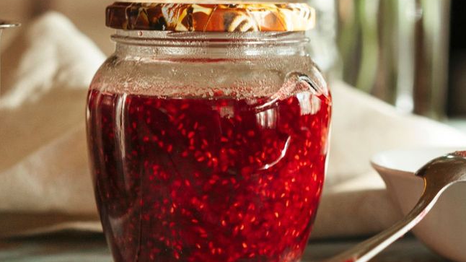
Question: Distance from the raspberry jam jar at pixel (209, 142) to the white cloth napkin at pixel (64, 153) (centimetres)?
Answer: 13.5 centimetres

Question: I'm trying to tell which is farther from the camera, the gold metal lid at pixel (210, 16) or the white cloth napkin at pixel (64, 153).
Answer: the white cloth napkin

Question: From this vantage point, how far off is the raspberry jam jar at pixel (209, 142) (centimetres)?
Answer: 60.2 centimetres

